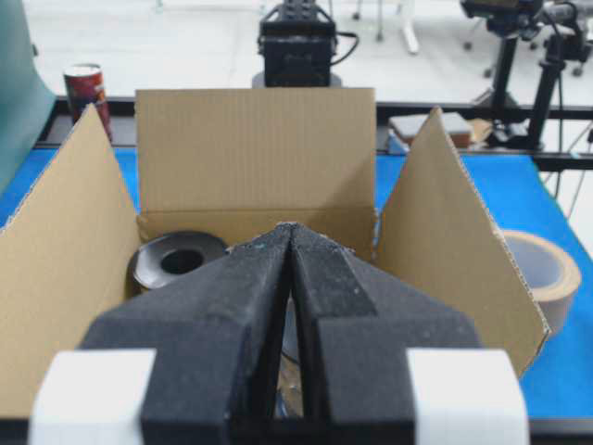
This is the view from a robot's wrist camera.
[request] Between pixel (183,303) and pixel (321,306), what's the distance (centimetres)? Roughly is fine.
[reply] Looks like 2 centimetres.
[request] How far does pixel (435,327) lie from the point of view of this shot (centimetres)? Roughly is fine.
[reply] It's about 8 centimetres away.
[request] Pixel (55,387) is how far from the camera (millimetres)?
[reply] About 66 millimetres from the camera.
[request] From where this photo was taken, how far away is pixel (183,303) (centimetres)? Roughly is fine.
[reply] It's about 8 centimetres away.
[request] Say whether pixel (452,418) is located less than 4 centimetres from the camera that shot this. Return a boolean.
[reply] False
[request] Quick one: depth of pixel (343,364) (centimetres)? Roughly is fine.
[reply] That's 7 centimetres.
